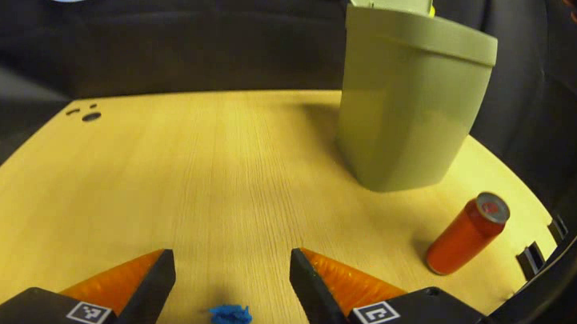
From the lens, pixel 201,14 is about 17.6 inches away.
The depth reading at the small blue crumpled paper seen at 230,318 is 7.7 inches.
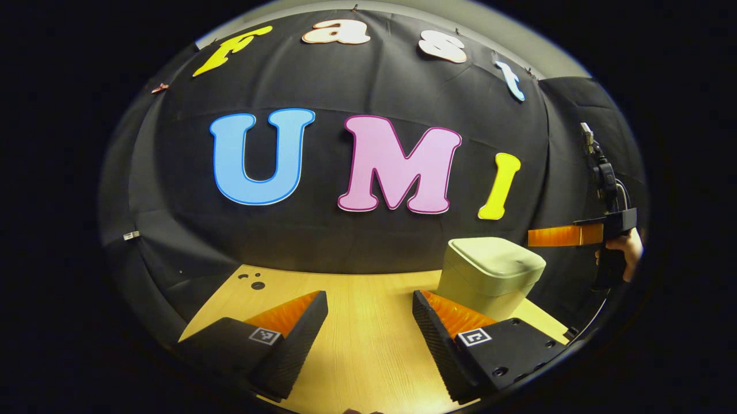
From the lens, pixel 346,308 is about 18.9 inches away.
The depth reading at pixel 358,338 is 14.2 inches.
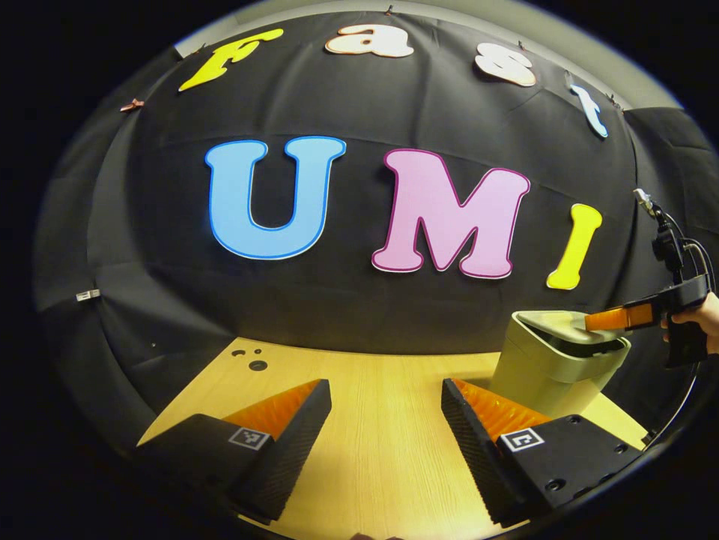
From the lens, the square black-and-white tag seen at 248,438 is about 2.4 inches away.
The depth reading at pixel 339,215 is 19.6 inches.
